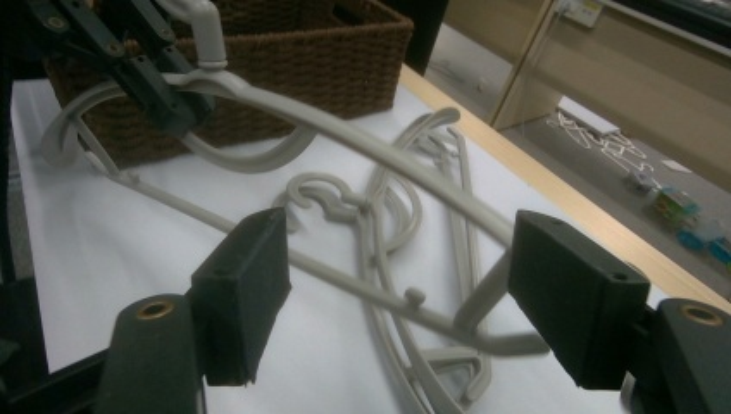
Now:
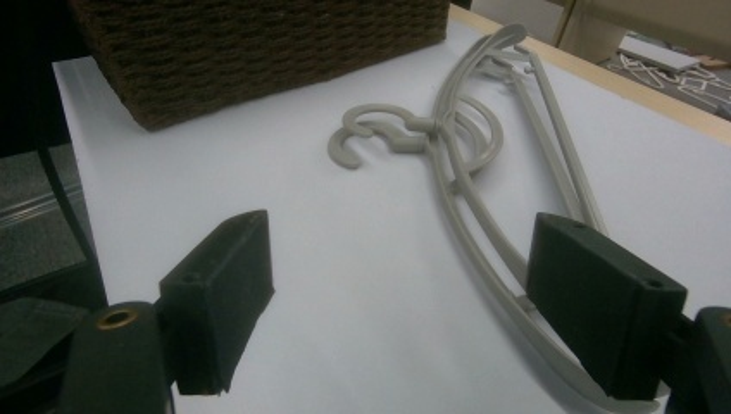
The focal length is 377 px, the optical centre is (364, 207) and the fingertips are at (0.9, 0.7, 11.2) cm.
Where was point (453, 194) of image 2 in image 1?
[371, 267]
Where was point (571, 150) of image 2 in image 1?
[473, 238]
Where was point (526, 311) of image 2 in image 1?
[410, 381]
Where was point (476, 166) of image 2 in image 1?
[394, 245]
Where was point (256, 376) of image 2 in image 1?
out of view
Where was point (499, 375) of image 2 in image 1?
out of view
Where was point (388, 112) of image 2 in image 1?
[329, 182]
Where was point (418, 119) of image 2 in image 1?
[352, 195]
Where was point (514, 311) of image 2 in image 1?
[402, 381]
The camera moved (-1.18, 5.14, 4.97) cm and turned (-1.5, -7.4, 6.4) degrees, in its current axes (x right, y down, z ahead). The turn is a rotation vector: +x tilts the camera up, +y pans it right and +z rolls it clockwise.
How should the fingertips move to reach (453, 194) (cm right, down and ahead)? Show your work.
Same point in image 1: (371, 267)
Lens distortion: small
Without the rotation = (371, 267) rotated by (1.5, 7.4, -6.4) degrees = (426, 254)
Shift in y = 254 − 194 = 60 px
Pixels from centre = 254 − 207 = 47 px
Depth = (focal length × move down − pixels from centre × move ahead) ÷ shift = (377 × 5.14 − 47 × 4.97) ÷ 60 = (1937.78 − 233.59) ÷ 60 = 1704.19 ÷ 60 = 28.4 cm
Right of the camera = (x − centre x) × depth ÷ focal length = (453 − 364) × 28.4 ÷ 377 = 6.7 cm
Down from the camera = (y − centre y) × depth ÷ focal length = (194 − 207) × 28.4 ÷ 377 = -1.0 cm
From the fingertips = (right, down, depth) − fingertips = (6.7, -1.0, 28.4) − (0.9, 0.7, 11.2) = (5.8, -1.7, 17.2) cm
Between the fingers? no
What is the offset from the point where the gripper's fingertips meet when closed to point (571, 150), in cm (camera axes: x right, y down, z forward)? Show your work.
Same point in image 1: (473, 238)
Lens distortion: small
Without the rotation = (473, 238) rotated by (1.5, 7.4, -6.4) degrees = (530, 214)
Shift in y = 214 − 150 = 64 px
Pixels from centre = 214 − 207 = 7 px
Depth = (focal length × move down − pixels from centre × move ahead) ÷ shift = (377 × 5.14 − 7 × 4.97) ÷ 64 = (1937.78 − 34.79) ÷ 64 = 1902.99 ÷ 64 = 29.7 cm
Right of the camera = (x − centre x) × depth ÷ focal length = (571 − 364) × 29.7 ÷ 377 = 16.3 cm
Down from the camera = (y − centre y) × depth ÷ focal length = (150 − 207) × 29.7 ÷ 377 = -4.5 cm
From the fingertips = (right, down, depth) − fingertips = (16.3, -4.5, 29.7) − (0.9, 0.7, 11.2) = (15.4, -5.2, 18.5) cm
Between the fingers? no
